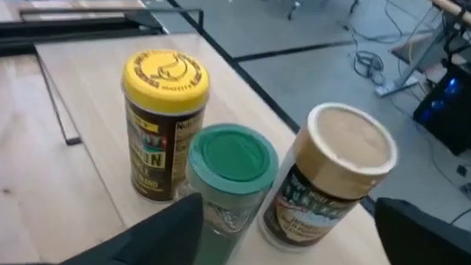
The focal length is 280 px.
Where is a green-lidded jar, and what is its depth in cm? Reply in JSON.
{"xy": [232, 160], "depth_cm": 13.7}
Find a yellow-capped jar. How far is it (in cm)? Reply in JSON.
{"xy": [164, 75], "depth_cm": 15.8}
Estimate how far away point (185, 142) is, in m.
0.184
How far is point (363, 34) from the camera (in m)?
3.171
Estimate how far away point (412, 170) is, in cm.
184.8
